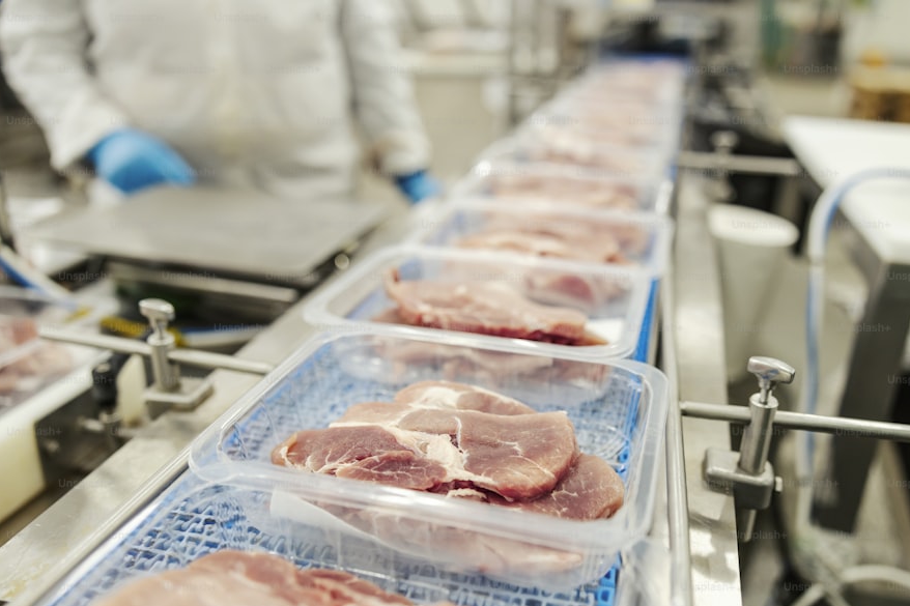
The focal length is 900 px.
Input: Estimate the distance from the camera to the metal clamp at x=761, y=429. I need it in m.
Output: 0.468 metres.
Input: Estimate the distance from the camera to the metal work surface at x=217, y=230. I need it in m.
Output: 0.747 metres.
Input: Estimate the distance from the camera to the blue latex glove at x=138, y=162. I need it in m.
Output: 0.929 metres.
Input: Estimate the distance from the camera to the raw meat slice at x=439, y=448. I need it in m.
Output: 0.450 metres.
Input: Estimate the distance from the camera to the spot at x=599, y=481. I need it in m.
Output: 0.440 metres.
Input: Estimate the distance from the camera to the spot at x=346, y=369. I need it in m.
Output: 0.543 metres.
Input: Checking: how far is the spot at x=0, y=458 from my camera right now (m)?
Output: 0.514 metres.
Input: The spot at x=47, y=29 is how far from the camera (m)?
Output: 0.973 metres.
